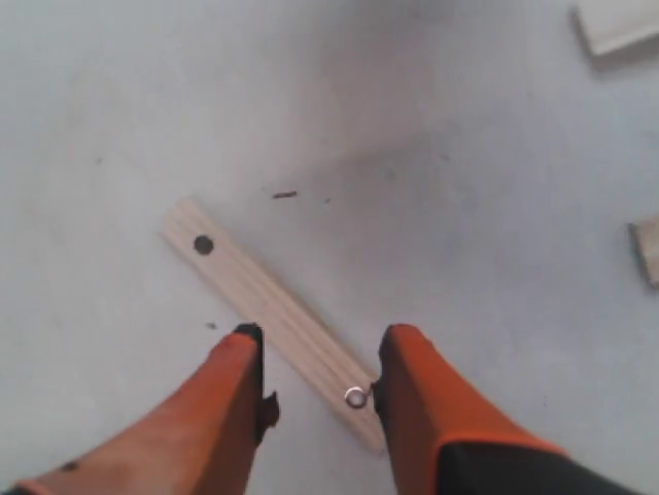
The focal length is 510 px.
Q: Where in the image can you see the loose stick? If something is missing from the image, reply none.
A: (272, 310)
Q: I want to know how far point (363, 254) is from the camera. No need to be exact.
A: 18 cm
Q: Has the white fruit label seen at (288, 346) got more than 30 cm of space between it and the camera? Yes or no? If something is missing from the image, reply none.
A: none
